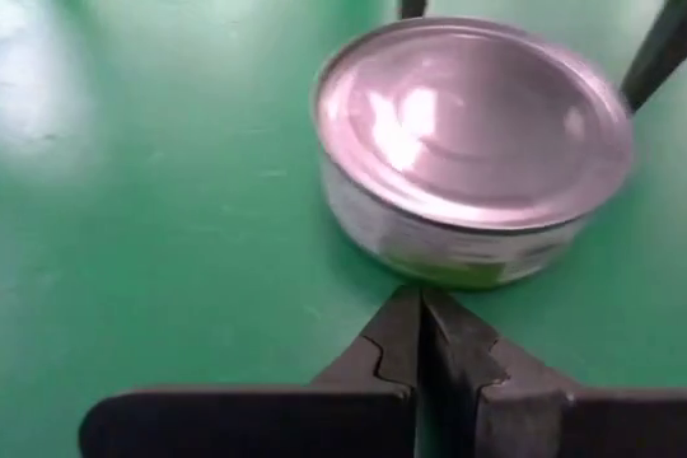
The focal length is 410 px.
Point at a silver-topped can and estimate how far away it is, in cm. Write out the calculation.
Location: (473, 122)
Edge pixels: (325, 152), (631, 152)
Size in the image = 631 - 325 = 306 px
Physical size: about 7.1 cm
Distance = focal length * physical size / size in the image = 410 * 7.1 / 306 = 9.5 cm
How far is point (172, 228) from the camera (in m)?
0.12
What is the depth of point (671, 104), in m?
0.17
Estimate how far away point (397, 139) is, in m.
0.10
